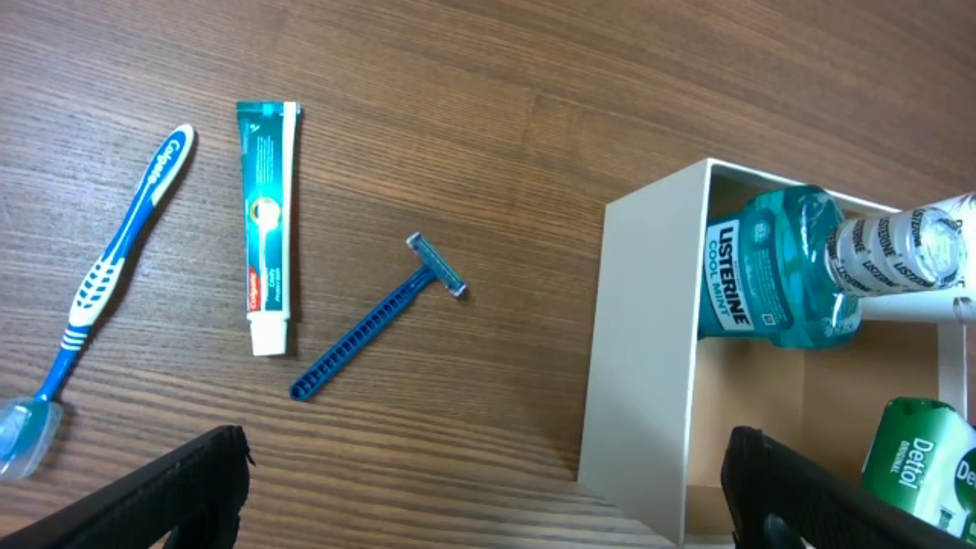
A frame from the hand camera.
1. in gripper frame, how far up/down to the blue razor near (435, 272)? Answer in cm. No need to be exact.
Move the gripper 5cm down.
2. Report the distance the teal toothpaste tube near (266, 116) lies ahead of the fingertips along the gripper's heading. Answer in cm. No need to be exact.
I'd say 22cm.
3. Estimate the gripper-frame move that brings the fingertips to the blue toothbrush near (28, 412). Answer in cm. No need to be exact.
You'd move 21cm left, 8cm down and 11cm forward.
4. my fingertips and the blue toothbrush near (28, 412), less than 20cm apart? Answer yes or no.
no
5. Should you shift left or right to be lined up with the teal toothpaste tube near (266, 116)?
left
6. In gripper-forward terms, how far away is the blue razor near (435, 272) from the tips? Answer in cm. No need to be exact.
The blue razor near (435, 272) is 19cm ahead.
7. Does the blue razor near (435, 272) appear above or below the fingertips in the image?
The blue razor near (435, 272) appears above the fingertips in the image.
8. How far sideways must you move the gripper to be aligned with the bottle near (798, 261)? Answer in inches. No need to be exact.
For the bottle near (798, 261): 5in right.
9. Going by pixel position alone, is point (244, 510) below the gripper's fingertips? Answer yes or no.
Yes.
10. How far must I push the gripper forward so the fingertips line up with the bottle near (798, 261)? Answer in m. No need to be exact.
0.13m in the pointing direction.
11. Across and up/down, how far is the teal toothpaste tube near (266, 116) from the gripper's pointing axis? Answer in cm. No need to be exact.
Go 13cm left and 3cm up.
